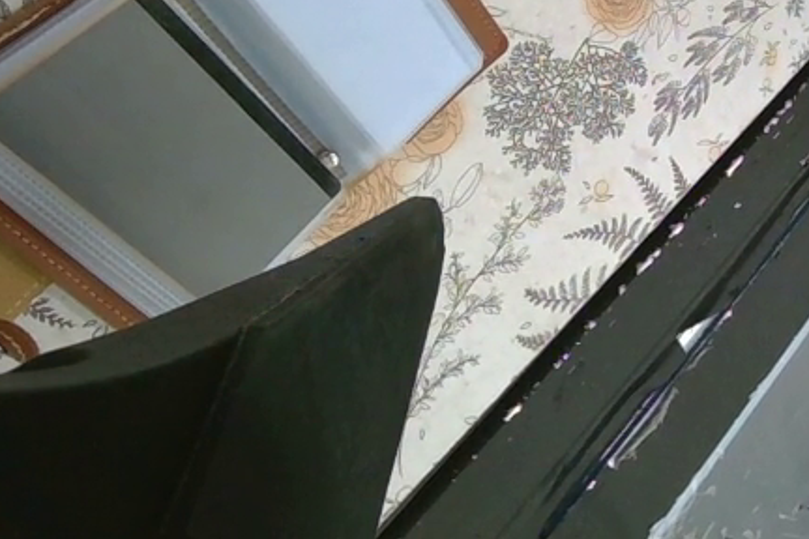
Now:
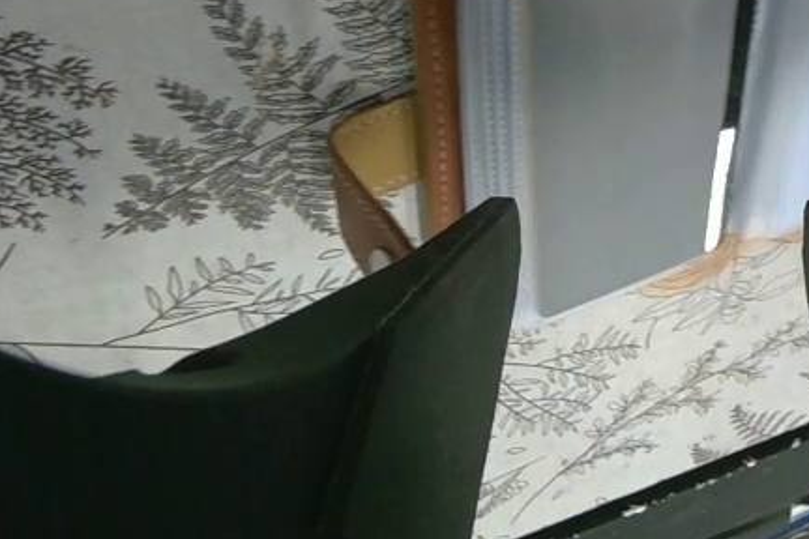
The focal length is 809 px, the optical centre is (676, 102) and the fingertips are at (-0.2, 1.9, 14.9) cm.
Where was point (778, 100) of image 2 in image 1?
[287, 73]
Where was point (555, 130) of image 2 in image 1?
[96, 190]
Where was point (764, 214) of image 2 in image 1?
[364, 147]
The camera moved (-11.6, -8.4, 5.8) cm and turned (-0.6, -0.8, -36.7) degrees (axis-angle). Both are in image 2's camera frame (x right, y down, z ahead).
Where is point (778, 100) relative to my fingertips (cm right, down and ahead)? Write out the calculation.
In image 1: (287, 73)
Lens distortion: small
Without the rotation = (287, 73) rotated by (0.6, 0.8, 36.7) degrees = (396, -157)
Parallax in x = 396 - 778 = -382 px
Pixels from centre = 396 - 676 = -280 px
Depth = (focal length * move right - pixels from centre * move ahead) / parallax = (809 * (-11.6) - (-280) * 5.8) / (-382) = (-9384.4 - (-1624)) / (-382) = -7760.4 / (-382) = 20.3 cm
Right of the camera = (x - centre x) * depth / focal length = (778 - 676) * 20.3 / 809 = 2.6 cm
Down from the camera = (y - centre y) * depth / focal length = (100 - 102) * 20.3 / 809 = -0.1 cm
From the fingertips = (right, down, depth) - fingertips = (2.6, -0.1, 20.3) - (-0.2, 1.9, 14.9) = (2.8, -2.0, 5.4) cm
Between the fingers? no
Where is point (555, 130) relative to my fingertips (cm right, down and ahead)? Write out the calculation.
In image 1: (96, 190)
Lens distortion: small
Without the rotation = (96, 190) rotated by (0.6, 0.8, 36.7) degrees = (176, -176)
Parallax in x = 176 - 555 = -379 px
Pixels from centre = 176 - 676 = -500 px
Depth = (focal length * move right - pixels from centre * move ahead) / parallax = (809 * (-11.6) - (-500) * 5.8) / (-379) = (-9384.4 - (-2900)) / (-379) = -6484.4 / (-379) = 17.1 cm
Right of the camera = (x - centre x) * depth / focal length = (555 - 676) * 17.1 / 809 = -2.6 cm
Down from the camera = (y - centre y) * depth / focal length = (130 - 102) * 17.1 / 809 = 0.6 cm
From the fingertips = (right, down, depth) - fingertips = (-2.6, 0.6, 17.1) - (-0.2, 1.9, 14.9) = (-2.4, -1.3, 2.2) cm
Between the fingers? no
